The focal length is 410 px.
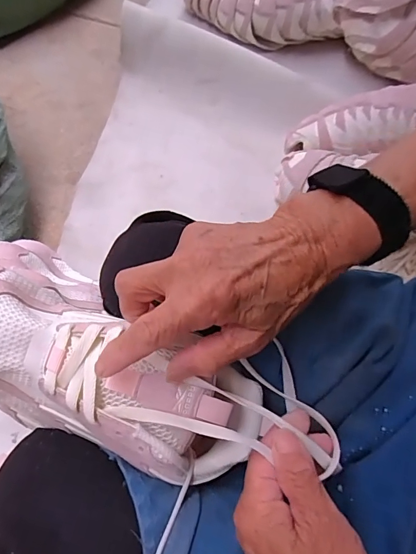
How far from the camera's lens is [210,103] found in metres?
0.97

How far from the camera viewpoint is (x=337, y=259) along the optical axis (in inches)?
9.88

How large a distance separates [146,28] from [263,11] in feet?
0.93

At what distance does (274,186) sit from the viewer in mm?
926

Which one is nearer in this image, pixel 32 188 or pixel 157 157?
pixel 32 188

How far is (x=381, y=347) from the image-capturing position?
1.099 feet

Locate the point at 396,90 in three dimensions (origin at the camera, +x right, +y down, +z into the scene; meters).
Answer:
(0.352, -0.363, 0.901)

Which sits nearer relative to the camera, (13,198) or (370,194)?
(370,194)

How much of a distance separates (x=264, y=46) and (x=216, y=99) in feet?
0.84

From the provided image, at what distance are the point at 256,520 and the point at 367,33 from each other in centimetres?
111.8

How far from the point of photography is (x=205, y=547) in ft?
0.86

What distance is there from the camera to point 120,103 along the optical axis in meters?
0.95

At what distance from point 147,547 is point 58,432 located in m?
0.10

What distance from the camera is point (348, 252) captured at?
0.25 m

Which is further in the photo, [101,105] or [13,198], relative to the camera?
[101,105]

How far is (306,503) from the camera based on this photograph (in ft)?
0.74

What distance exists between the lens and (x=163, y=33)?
94.8cm

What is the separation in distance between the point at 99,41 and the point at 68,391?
107.3cm

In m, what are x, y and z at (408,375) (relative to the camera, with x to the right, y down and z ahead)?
(0.146, 0.077, 0.344)

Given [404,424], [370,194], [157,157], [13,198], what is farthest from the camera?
[157,157]

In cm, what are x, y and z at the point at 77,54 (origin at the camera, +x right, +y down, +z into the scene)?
(-34.1, -56.5, 102.3)

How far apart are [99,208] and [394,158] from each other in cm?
65.0

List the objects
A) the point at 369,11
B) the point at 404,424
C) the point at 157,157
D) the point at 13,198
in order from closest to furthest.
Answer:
the point at 404,424 → the point at 13,198 → the point at 157,157 → the point at 369,11
